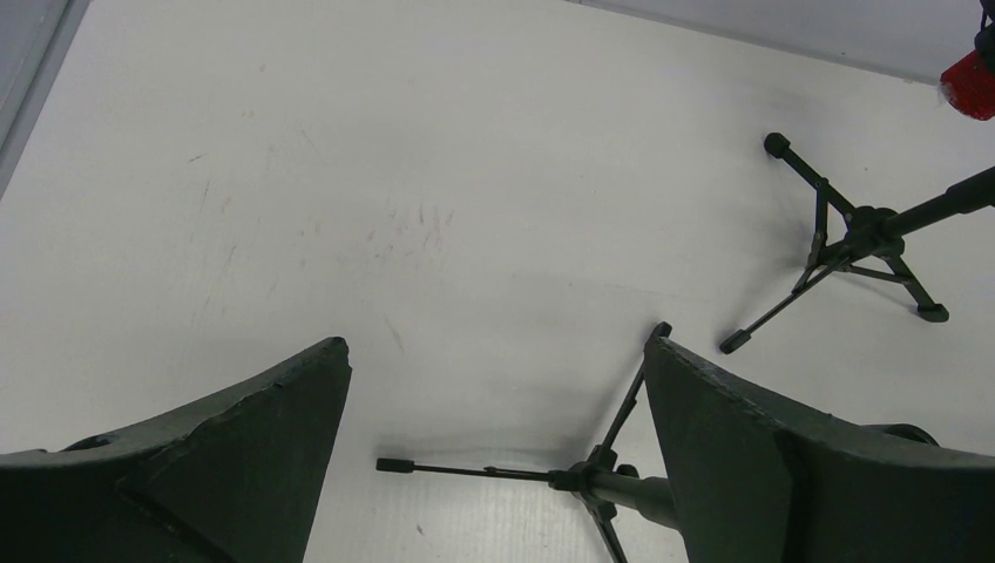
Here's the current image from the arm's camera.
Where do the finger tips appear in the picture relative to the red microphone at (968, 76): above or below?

below

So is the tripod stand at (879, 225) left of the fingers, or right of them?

right

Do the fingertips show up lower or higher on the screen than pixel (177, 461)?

higher

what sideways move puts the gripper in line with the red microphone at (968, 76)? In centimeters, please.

27 centimeters right

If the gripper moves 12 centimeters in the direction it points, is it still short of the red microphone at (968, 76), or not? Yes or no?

yes

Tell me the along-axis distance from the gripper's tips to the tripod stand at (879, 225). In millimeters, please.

approx. 163 millimeters

